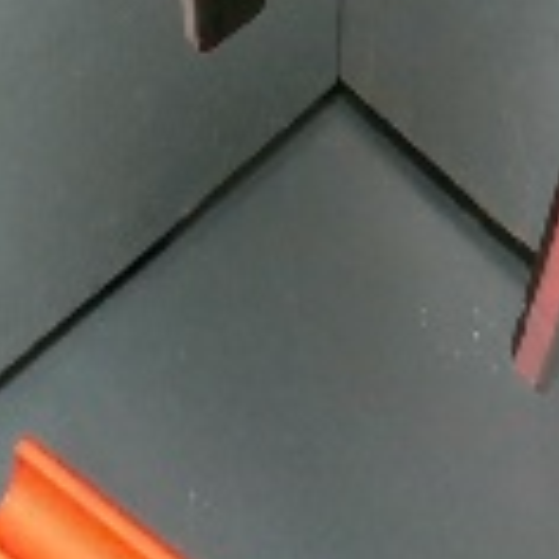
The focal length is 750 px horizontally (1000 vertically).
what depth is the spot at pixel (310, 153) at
The spot at pixel (310, 153) sits 15.6 in from the camera.
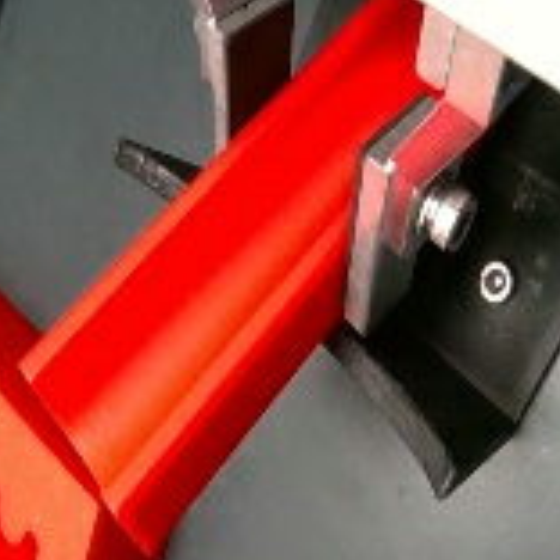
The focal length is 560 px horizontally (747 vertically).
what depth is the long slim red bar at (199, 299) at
The long slim red bar at (199, 299) sits 4.8 in from the camera.
